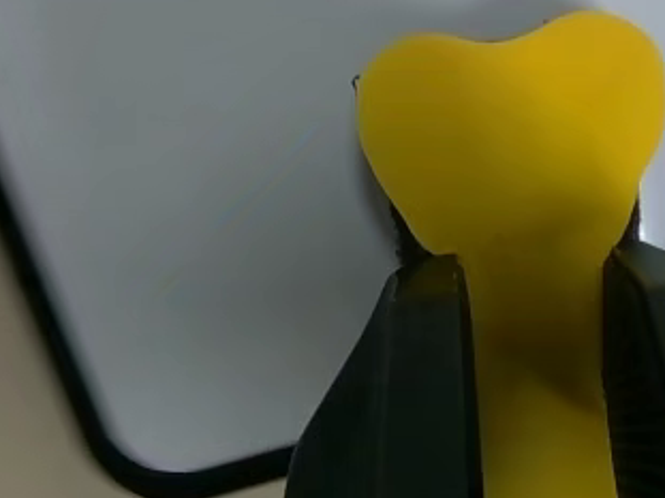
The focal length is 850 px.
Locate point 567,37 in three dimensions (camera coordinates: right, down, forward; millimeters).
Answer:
(27, -24, 93)

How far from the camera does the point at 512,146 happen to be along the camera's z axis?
92mm

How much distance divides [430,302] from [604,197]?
26 mm

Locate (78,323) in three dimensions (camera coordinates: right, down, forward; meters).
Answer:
(-0.031, 0.009, 0.108)

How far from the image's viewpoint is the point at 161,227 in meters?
0.11

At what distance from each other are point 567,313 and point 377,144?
0.03 metres

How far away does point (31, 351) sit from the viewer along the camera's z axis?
0.11m

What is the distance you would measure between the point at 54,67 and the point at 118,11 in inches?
0.40

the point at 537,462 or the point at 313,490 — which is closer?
the point at 313,490

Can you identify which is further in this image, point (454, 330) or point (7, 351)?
point (7, 351)

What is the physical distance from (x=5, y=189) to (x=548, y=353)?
0.07 metres

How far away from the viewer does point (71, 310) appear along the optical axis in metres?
0.11

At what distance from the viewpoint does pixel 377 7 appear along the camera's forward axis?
10.2 centimetres

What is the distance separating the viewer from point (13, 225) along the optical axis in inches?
4.20

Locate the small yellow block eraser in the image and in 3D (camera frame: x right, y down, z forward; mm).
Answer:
(514,146), at (20, -11, 92)

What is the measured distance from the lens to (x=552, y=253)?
0.09 m

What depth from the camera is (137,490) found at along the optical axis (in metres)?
0.11
